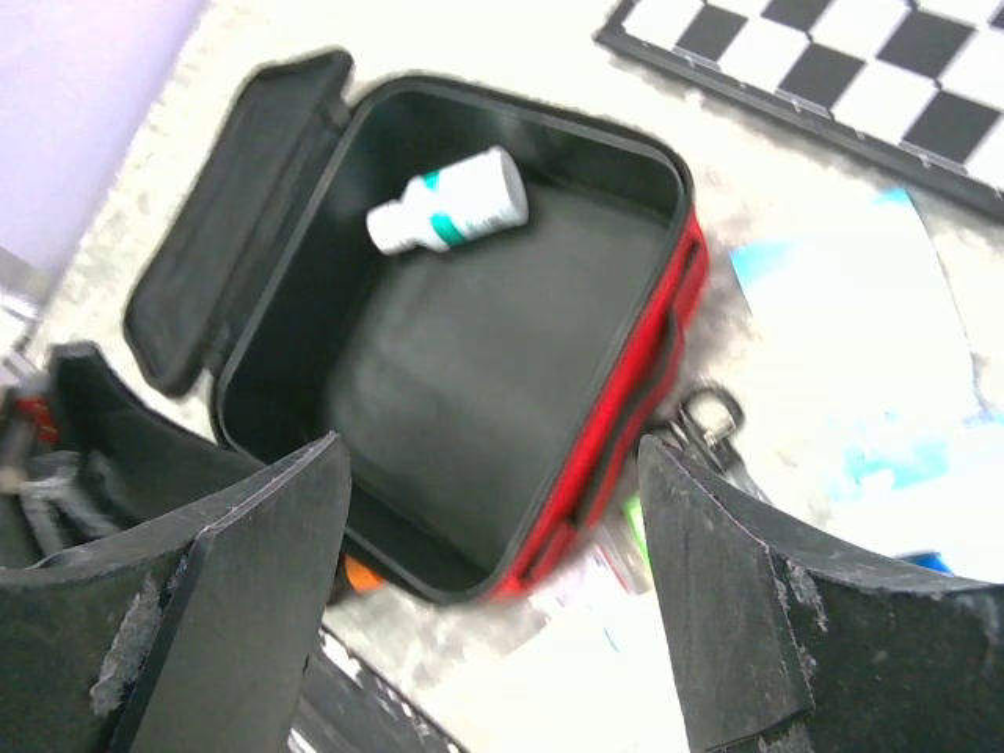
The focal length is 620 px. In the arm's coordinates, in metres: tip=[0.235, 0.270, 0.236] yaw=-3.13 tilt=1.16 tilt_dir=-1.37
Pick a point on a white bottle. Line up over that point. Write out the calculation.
White bottle: pixel (461, 203)
Going straight down, the gripper lands at: (664, 495)
Offset right in the image ≈ -0.103 m
Offset up in the image ≈ 0.176 m
Image right, in the arm's axes = (cos(yaw), sin(yaw)) = (cos(-3.13), sin(-3.13)) = (-1.000, -0.012)
Image up, in the arm's axes = (-sin(yaw), cos(yaw)) = (0.012, -1.000)
Move = offset right × image right + offset up × image up = -0.103 × (-1.000, -0.012) + 0.176 × (0.012, -1.000) = (0.105, -0.175) m
Target = tip + move = (0.235, 0.270) + (0.105, -0.175) = (0.340, 0.095) m
Length of the move = √(0.105² + (-0.175)²) = 0.204 m
Already lined up (within 0.02 m)? 0.204 ≥ 0.02, so no
